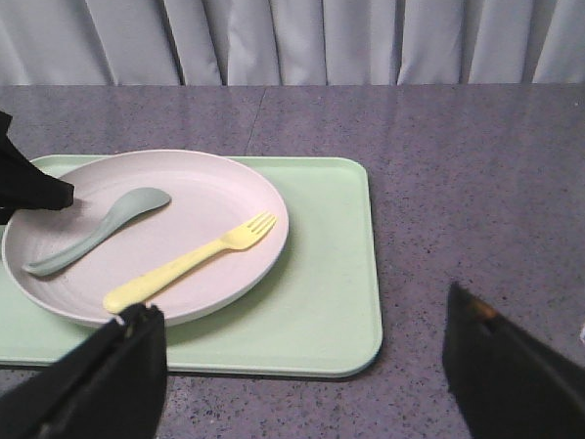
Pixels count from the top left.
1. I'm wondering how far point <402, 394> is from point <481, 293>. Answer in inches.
About 4.5 inches
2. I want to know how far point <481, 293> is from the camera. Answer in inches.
About 15.0 inches
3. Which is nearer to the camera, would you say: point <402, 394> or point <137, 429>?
Point <137, 429>
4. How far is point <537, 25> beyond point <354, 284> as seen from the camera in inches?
About 10.2 inches
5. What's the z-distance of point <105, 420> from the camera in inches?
About 3.4 inches
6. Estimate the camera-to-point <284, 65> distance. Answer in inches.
About 28.2 inches
